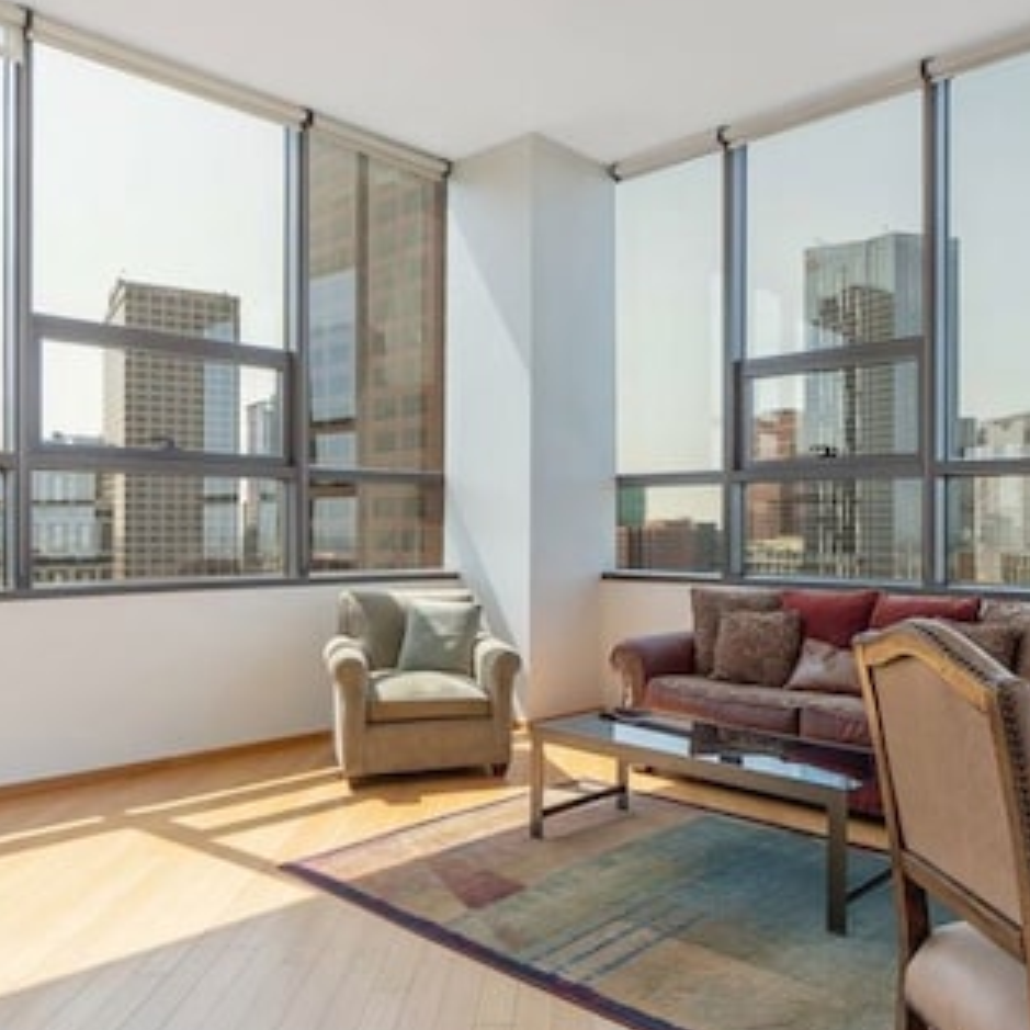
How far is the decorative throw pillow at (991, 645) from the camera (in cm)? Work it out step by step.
Opposite edges: (950, 623), (1013, 669)
True size: about 30.8 cm
Apparent size = sqrt((1013 - 950)^2 + (669 - 623)^2) = 78 px
Focal length: about 960 px
Distance from the camera = focal length * true size / apparent size = 960 * 30.8 / 78 = 379.1 cm
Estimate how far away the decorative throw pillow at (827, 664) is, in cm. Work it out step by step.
Opposite edges: (785, 684), (861, 685)
True size: about 33.7 cm
Apparent size = sqrt((861 - 785)^2 + (685 - 684)^2) = 76 px
Distance from the camera = focal length * true size / apparent size = 960 * 33.7 / 76 = 425.7 cm
